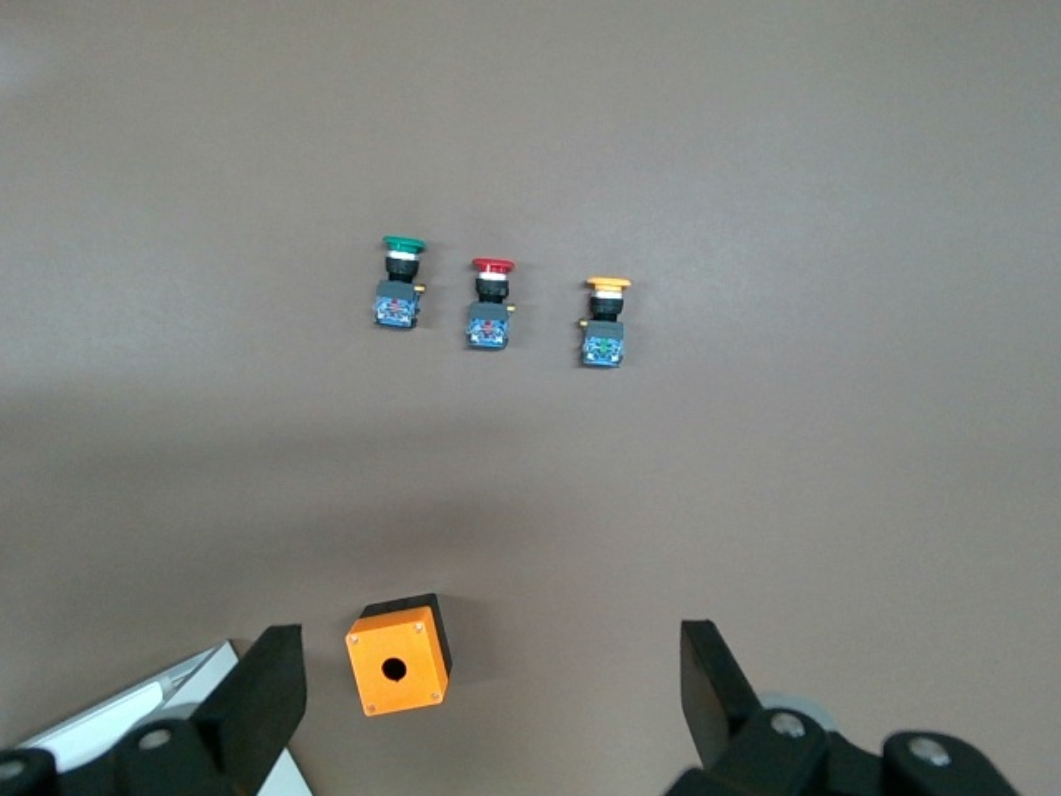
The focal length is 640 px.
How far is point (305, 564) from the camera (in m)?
0.621
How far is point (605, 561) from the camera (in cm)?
61.5
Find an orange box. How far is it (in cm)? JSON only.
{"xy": [395, 642], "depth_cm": 56.2}
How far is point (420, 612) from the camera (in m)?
0.583
